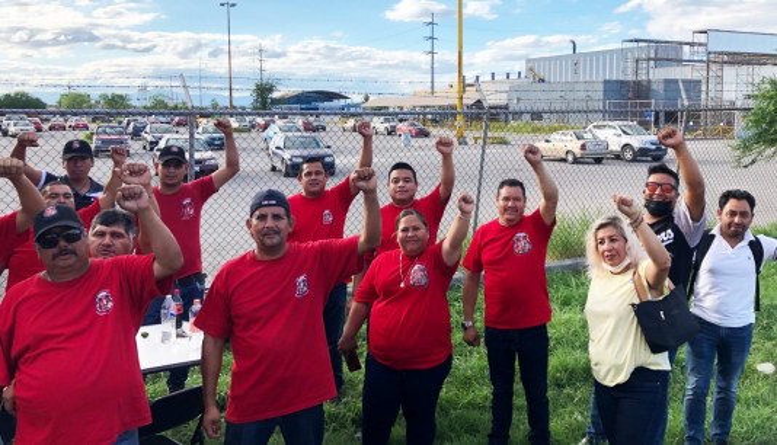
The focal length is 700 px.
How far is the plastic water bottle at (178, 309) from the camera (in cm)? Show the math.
Edge pixels: (176, 288), (180, 329)
Physical span ~ 25.7 cm
Span in the image = sqrt((180 - 176)**2 + (329 - 288)**2) = 41 px
Distance from the camera = focal length * physical span / span in the image = 700 * 25.7 / 41 = 438.8 cm
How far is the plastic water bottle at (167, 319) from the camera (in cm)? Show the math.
Edge pixels: (168, 295), (168, 343)
Physical span ~ 32.1 cm
Span in the image = 343 - 295 = 48 px
Distance from the camera = focal length * physical span / span in the image = 700 * 32.1 / 48 = 468.1 cm
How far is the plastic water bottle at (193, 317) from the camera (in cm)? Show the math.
Edge pixels: (196, 298), (194, 332)
Physical span ~ 21.9 cm
Span in the image = sqrt((196 - 194)**2 + (332 - 298)**2) = 34 px
Distance from the camera = focal length * physical span / span in the image = 700 * 21.9 / 34 = 450.9 cm
